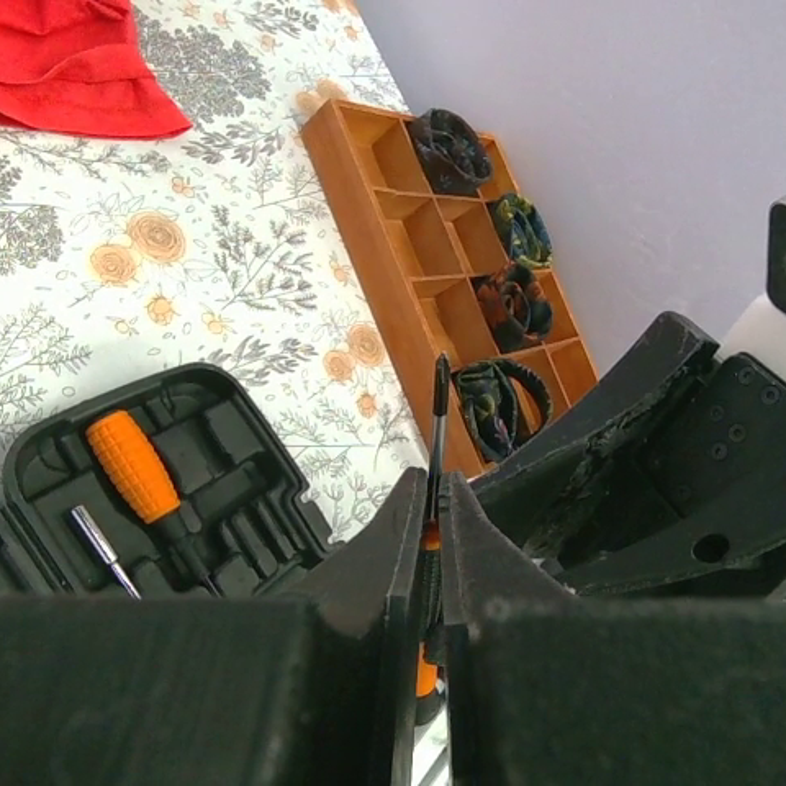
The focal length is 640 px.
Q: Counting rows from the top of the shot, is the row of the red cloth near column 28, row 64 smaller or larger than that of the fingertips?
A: Smaller
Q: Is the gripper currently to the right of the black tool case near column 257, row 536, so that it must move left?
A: Yes
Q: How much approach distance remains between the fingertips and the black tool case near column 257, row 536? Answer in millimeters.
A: 104 mm
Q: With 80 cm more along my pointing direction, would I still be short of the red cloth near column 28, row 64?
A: No
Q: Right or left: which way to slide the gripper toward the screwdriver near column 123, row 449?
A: Left
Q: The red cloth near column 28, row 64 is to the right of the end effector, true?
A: No
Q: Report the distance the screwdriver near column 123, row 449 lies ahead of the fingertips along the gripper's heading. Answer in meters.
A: 0.118 m
